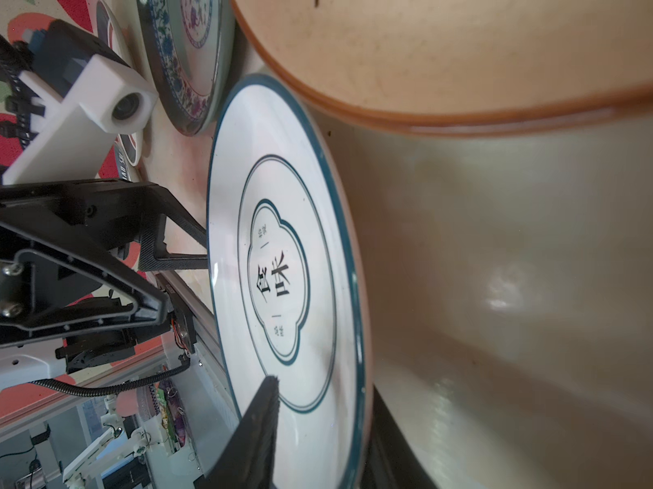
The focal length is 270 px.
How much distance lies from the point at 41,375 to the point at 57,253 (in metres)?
0.361

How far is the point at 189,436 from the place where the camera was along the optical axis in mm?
726

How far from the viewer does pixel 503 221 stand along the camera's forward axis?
0.228ft

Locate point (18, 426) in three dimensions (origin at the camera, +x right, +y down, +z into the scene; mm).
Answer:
(-662, 367, 574)

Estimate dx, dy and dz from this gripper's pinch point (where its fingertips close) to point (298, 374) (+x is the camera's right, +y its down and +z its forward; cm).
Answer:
(-0.8, 1.2, 3.9)

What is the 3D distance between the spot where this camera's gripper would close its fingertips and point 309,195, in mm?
65

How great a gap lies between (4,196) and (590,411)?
0.790ft

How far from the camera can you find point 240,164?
0.476 ft

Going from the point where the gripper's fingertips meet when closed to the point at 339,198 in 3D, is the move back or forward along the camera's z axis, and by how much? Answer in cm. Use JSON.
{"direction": "back", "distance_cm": 2.2}

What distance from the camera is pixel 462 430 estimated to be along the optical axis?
0.314 feet

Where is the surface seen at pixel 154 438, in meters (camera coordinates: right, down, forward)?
(-0.705, 0.742, 1.117)

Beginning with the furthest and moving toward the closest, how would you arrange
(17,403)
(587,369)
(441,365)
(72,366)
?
(17,403) → (72,366) → (441,365) → (587,369)

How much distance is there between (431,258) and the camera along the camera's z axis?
0.087 m

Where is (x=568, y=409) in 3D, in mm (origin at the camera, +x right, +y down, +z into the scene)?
(59, 38, 71)

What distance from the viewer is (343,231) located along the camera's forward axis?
0.072 meters

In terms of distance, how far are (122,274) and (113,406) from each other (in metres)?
1.270

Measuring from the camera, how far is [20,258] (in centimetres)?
11.7

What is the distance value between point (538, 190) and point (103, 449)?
4.908ft

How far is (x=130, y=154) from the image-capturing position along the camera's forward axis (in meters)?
0.389

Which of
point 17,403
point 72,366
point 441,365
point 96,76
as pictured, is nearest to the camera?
point 441,365

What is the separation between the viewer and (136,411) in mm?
792

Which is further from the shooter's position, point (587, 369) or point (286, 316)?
point (286, 316)

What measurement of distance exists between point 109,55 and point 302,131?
5.07 inches

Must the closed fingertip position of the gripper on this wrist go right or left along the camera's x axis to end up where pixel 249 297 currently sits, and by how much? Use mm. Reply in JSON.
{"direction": "left", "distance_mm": 44}

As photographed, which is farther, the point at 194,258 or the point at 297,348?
the point at 194,258

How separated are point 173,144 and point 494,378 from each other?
1.010 ft
